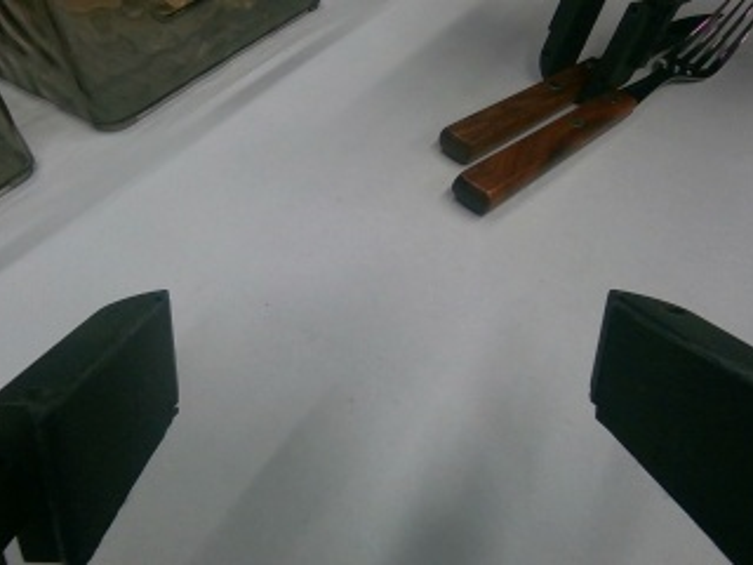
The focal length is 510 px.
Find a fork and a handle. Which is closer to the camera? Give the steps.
Fork: pixel (697, 57), depth ≈ 22.8 cm
Handle: pixel (514, 168), depth ≈ 18.2 cm
Compare the depths: 18.2 < 22.8
Answer: handle
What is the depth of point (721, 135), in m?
0.213
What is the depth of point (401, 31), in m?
0.264
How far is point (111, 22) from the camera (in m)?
0.181
